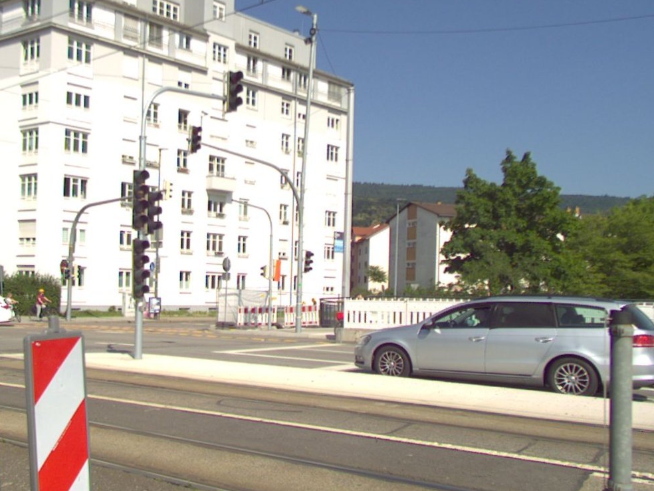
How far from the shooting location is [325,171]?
5880 centimetres

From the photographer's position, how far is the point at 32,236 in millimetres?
39080

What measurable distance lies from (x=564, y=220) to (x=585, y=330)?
3398 cm

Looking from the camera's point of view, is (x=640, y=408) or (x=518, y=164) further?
(x=518, y=164)

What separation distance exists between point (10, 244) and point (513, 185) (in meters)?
31.5

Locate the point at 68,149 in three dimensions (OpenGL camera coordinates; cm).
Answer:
(-1620, 595, -3996)

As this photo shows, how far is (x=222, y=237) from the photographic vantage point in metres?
49.4

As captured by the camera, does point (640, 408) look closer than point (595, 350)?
Yes

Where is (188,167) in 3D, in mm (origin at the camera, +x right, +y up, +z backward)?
(-9967, 5488, -46986)

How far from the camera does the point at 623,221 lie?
5145 cm

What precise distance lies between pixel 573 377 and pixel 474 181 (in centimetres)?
3587

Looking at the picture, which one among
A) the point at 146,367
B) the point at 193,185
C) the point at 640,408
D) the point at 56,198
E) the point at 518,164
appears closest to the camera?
the point at 640,408

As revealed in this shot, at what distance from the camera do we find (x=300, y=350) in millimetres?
18978

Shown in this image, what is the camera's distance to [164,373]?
35.4 feet

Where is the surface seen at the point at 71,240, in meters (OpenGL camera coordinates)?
(-14.03, 0.32, -34.77)

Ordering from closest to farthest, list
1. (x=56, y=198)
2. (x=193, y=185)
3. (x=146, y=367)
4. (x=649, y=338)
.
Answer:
(x=649, y=338) < (x=146, y=367) < (x=56, y=198) < (x=193, y=185)

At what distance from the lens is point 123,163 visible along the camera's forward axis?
42685 mm

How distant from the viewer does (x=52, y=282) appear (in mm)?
37654

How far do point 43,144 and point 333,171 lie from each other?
27.3 metres

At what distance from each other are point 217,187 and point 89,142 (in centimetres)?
1032

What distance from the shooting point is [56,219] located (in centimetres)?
3899

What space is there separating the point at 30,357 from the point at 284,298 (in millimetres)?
41327

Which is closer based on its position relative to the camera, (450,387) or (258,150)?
(450,387)
